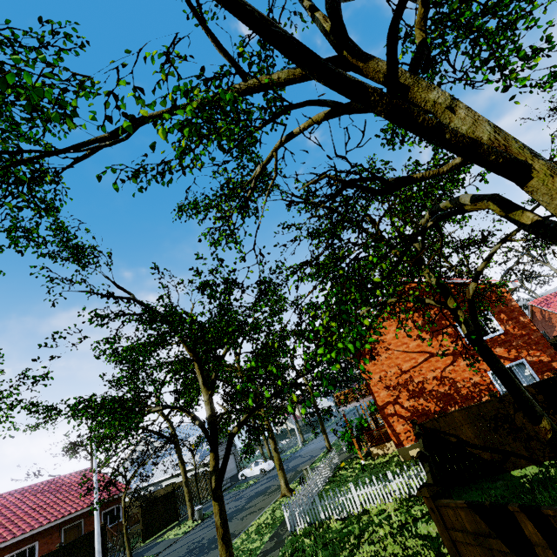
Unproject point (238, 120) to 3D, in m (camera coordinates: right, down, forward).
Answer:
(-0.46, -1.85, 3.26)

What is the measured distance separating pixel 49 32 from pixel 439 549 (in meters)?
16.0

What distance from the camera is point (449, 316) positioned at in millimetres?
17438

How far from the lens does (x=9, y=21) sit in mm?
5895

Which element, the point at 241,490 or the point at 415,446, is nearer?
the point at 415,446

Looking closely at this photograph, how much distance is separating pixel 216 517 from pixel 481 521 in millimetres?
10174

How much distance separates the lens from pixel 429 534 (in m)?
8.53

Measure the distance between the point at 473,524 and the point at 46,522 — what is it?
30057 millimetres

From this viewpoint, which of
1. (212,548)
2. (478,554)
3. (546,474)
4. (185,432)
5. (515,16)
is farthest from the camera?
(185,432)

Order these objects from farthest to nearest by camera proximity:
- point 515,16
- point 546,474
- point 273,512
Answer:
point 273,512
point 546,474
point 515,16

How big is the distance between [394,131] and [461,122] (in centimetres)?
478

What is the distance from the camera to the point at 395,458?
17.1 meters

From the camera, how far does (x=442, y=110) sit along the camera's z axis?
4.66 m

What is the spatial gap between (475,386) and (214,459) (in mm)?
14617

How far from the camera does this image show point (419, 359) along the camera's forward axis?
56.9 feet

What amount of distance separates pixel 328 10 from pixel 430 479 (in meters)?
9.40

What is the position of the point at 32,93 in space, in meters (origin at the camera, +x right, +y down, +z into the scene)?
(-2.49, -1.88, 2.82)

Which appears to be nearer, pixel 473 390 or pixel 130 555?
pixel 473 390

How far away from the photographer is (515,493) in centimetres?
886

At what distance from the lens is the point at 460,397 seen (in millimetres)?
16000

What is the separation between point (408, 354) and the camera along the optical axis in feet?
57.9

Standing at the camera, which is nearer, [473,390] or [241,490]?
[473,390]

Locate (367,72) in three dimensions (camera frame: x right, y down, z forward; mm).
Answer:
(1625, -3750, 5074)
